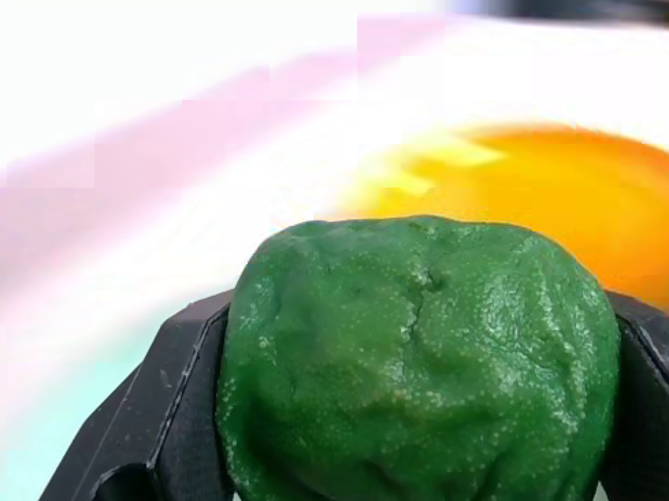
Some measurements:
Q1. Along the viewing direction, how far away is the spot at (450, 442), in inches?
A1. 2.5 inches.

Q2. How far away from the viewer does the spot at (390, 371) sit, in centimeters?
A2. 6.6 centimeters.

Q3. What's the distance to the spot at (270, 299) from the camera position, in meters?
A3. 0.078 meters.

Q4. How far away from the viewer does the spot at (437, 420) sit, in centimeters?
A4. 6.4 centimeters.

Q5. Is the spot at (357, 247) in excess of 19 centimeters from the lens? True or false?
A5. False.

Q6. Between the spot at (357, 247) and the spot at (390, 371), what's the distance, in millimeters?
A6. 21 millimeters.

